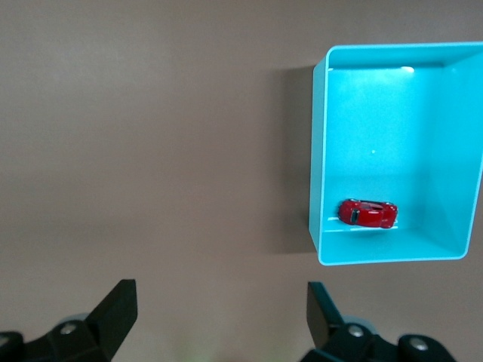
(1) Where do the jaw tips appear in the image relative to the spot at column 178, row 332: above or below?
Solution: In the image, the jaw tips are above the spot at column 178, row 332.
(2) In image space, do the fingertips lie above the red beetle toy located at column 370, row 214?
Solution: No.
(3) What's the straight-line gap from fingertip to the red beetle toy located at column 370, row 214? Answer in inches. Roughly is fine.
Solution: Estimated at 15 in.
